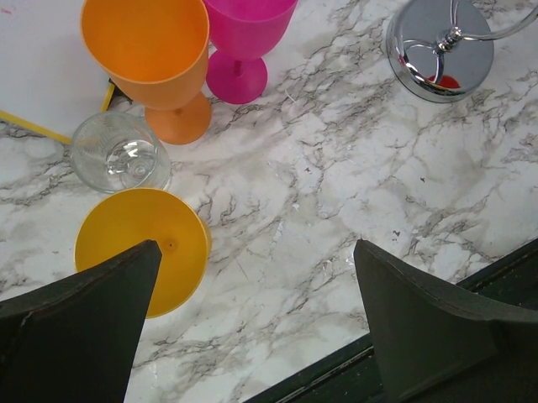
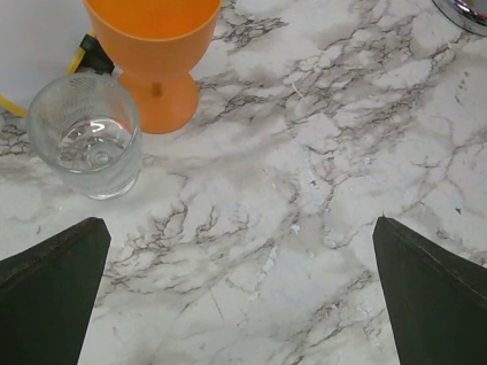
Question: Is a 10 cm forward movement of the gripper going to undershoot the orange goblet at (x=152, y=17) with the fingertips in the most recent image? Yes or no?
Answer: Yes.

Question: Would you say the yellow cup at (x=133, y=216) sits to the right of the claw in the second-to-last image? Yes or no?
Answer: No.

